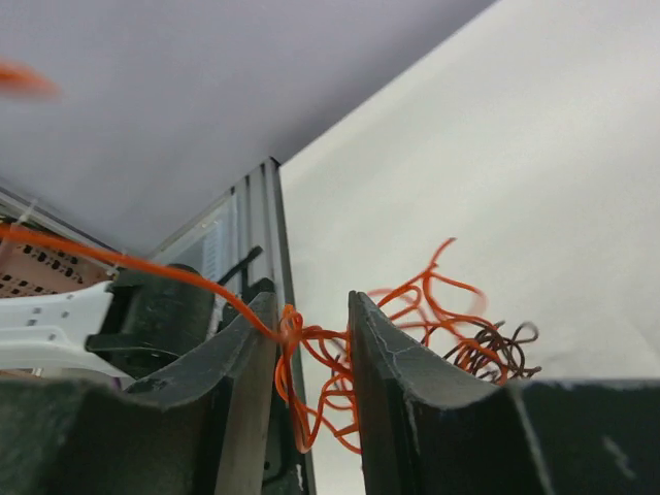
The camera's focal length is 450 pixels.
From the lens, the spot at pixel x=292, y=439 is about 348 millimeters away.
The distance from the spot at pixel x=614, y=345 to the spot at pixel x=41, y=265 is 716 millimeters.
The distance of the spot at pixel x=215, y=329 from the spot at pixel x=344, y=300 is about 115 millimeters.
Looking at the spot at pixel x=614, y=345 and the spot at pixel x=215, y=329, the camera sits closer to the spot at pixel x=614, y=345.
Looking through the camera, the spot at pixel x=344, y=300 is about 395 millimeters away.
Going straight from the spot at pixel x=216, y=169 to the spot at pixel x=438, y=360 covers 579 millimeters.
